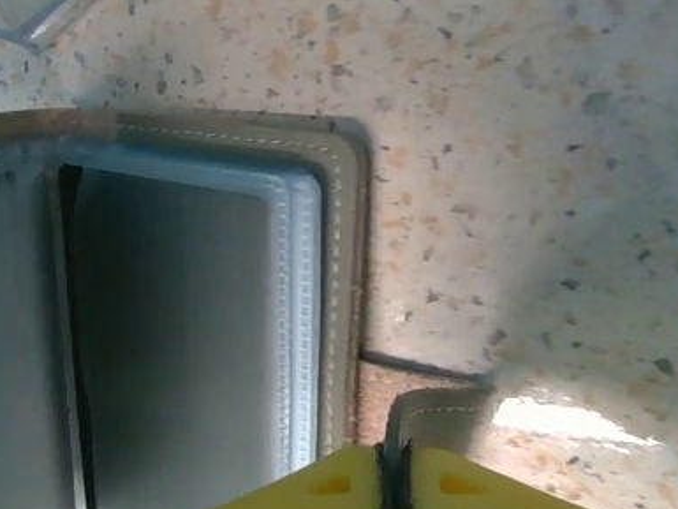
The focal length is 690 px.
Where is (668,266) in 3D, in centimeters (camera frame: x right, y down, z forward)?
(4.7, 0.2, 9.5)

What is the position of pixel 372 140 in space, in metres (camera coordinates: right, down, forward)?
(0.006, -0.019, 0.116)

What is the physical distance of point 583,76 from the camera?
9.5cm

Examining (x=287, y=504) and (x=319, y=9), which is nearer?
(x=287, y=504)

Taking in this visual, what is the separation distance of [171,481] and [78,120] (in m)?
0.078

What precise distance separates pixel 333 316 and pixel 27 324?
63mm

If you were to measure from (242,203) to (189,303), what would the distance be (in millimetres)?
25

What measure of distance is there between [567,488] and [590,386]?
0.063 ft

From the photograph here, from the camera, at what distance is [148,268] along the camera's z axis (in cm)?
13.7

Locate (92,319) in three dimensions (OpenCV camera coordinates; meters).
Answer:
(-0.051, 0.014, 0.149)

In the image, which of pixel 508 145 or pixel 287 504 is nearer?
pixel 287 504

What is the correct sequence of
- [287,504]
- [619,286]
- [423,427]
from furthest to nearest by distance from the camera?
[423,427] > [619,286] > [287,504]

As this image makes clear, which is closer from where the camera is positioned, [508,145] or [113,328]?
[508,145]

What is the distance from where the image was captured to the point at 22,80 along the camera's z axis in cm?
16.1

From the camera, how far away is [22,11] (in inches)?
5.98

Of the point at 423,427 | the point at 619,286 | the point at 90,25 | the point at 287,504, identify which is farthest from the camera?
the point at 90,25

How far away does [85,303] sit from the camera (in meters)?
0.148

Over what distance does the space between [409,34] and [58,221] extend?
82 mm

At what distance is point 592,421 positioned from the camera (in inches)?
4.22

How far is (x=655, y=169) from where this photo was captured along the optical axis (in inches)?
3.66

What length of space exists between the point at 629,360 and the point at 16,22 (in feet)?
0.467

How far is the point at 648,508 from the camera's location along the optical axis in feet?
0.346

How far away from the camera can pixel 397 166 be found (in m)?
0.115
